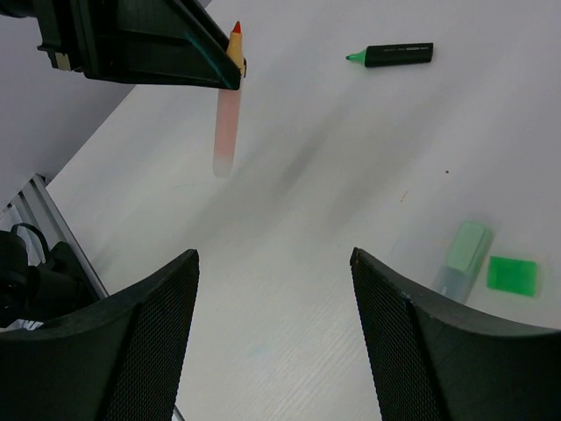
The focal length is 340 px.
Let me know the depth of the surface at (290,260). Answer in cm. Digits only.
35.1
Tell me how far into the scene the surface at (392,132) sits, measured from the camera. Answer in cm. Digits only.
36.4
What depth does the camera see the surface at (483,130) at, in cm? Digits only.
32.5
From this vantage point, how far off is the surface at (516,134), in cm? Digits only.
31.0
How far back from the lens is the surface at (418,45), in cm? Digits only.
38.1
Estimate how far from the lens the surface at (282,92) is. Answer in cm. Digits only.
45.6
